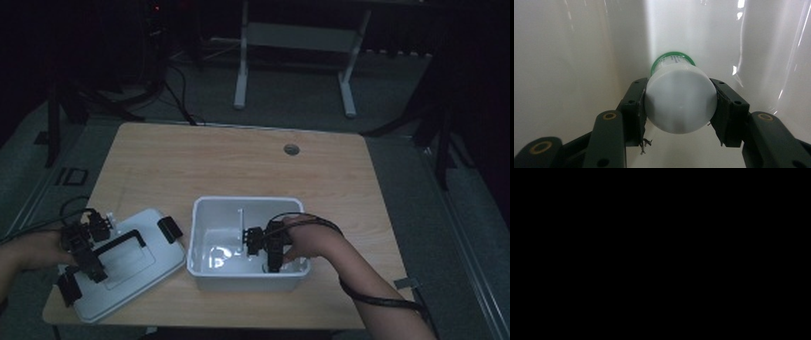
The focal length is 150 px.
The distance between the camera and the surface at (563, 122) comes out to 0.167 metres.
Measured point to point, the white round bottle at (678, 103) and the surface at (582, 84) are 0.109 metres apart.
When the white round bottle at (678, 103) and the surface at (640, 69) are compared by distance to the camera, the closer is the white round bottle at (678, 103).
Seen from the camera, the surface at (653, 119) lies at a depth of 0.086 metres.
The z-distance from the camera to the surface at (803, 137) is 0.163 metres.
The depth of the surface at (541, 68) is 0.142 metres.
Looking through the camera, the surface at (582, 84) is about 0.147 metres away.
